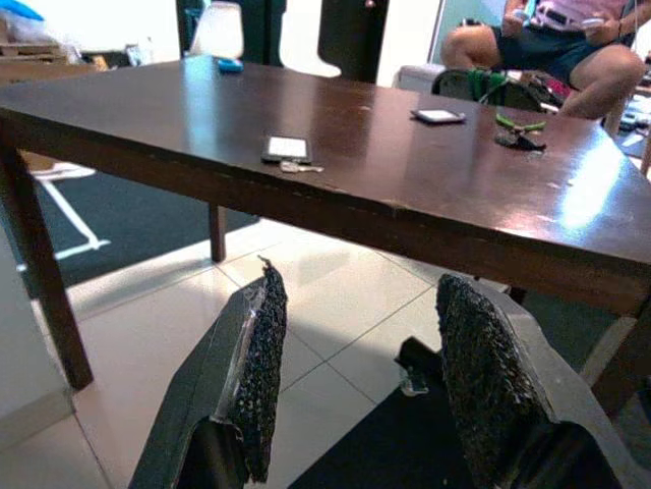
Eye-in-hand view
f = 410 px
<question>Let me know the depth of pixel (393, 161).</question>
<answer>Close to 0.568 m.</answer>
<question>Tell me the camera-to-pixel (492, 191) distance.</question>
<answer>Pixel (492, 191) sits about 0.507 m away.</answer>
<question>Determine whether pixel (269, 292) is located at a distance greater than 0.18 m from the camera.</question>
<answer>no</answer>
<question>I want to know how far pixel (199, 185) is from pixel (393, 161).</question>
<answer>I'd say 0.262 m.</answer>
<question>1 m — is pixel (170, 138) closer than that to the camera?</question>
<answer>yes</answer>
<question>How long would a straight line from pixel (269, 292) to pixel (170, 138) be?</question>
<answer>Around 0.526 m, point to point.</answer>
